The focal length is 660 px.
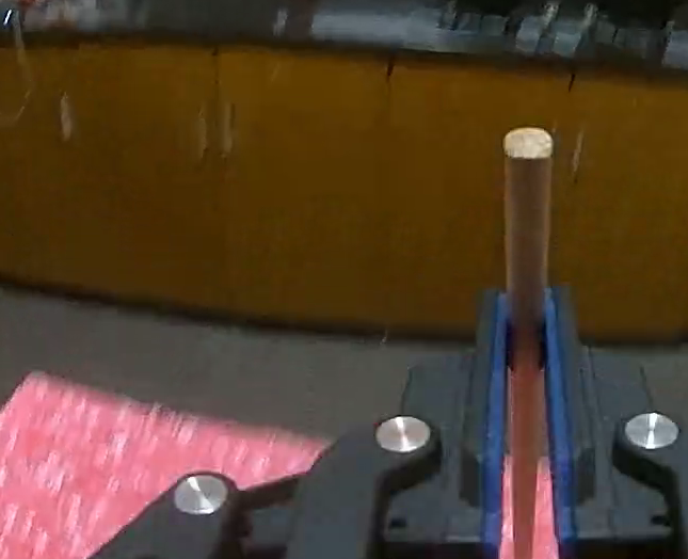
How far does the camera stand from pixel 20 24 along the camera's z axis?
1.383 meters

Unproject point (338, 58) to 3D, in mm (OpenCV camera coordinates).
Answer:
(-21, -444, 1286)

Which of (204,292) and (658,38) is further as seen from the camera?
(204,292)

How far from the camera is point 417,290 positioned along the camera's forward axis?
5.044 feet

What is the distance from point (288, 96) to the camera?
1.344 meters

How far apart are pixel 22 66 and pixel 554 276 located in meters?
1.378

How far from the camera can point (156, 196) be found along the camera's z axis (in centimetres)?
152.2

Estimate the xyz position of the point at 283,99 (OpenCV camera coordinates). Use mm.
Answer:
(-136, -370, 1350)

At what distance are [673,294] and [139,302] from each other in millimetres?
1361

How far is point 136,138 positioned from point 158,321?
0.501 meters

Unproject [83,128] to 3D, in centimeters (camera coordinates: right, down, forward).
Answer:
(-64.1, -32.2, 146.7)

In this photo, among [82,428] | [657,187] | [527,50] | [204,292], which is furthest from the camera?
[204,292]

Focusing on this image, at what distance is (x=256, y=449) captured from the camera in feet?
1.587

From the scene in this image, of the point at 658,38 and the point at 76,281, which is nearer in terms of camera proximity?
the point at 658,38

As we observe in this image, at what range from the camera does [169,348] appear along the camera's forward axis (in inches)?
63.55

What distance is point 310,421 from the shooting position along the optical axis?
1.409m

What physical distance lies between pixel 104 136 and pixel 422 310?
2.833 feet

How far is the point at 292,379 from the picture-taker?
1.532 meters

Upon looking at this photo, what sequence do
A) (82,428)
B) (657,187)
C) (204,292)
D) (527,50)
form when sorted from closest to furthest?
(82,428) → (527,50) → (657,187) → (204,292)

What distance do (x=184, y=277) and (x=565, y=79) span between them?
3.365 feet

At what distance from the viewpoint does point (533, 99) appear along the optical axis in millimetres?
1262

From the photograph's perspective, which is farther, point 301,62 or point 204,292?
point 204,292

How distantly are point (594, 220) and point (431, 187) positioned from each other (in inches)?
14.67
